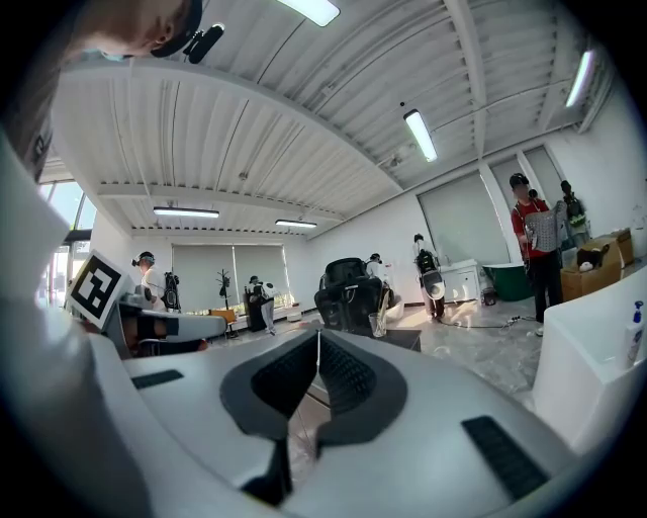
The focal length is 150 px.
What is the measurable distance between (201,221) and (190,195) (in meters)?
1.38

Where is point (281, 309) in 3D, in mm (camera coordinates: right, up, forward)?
(-1251, -1586, 4321)

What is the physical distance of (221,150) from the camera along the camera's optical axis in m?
1.55

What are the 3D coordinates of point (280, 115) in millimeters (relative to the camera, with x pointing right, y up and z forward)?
(-483, 1572, 1323)

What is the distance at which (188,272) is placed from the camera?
127.73 inches

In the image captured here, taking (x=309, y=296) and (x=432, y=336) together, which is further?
(x=309, y=296)

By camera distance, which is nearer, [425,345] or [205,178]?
[425,345]

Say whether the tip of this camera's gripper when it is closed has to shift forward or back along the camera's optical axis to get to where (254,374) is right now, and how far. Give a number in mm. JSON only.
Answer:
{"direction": "back", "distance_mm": 50}

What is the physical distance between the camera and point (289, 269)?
488.1 centimetres

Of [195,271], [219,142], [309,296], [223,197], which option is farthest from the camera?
[309,296]

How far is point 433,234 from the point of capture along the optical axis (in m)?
3.04

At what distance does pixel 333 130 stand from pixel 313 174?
3.375ft

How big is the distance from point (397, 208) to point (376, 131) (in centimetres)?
219.0

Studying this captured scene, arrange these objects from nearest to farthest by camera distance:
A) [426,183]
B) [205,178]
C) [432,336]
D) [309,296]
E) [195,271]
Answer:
1. [432,336]
2. [205,178]
3. [426,183]
4. [195,271]
5. [309,296]

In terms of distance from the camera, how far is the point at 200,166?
65.40 inches

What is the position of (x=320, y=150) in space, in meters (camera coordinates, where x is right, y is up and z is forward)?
(-0.039, 1.567, 2.003)

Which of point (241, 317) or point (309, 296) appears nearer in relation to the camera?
point (241, 317)

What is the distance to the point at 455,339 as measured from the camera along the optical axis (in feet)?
4.55

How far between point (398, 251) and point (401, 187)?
1.52 m

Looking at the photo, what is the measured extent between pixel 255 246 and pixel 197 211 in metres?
2.48

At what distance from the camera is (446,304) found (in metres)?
2.57

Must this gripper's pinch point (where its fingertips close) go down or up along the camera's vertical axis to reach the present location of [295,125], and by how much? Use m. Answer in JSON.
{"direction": "up", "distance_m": 1.615}

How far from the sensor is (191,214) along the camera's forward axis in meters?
2.09

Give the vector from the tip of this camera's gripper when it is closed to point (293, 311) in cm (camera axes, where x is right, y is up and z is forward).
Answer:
(-86.0, -154.9, 412.7)

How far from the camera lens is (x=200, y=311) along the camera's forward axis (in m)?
3.23

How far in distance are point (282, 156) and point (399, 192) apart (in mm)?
2724

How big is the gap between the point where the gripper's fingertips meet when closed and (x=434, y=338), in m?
2.35
